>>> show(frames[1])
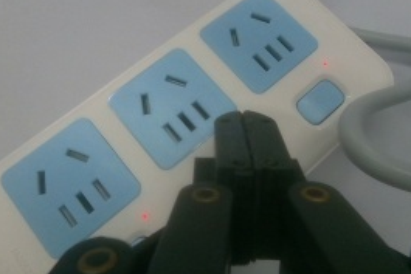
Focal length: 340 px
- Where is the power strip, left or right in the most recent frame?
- Left
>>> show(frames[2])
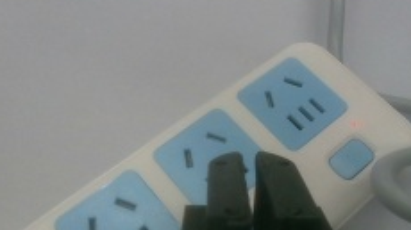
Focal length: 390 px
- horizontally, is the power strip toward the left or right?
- Right
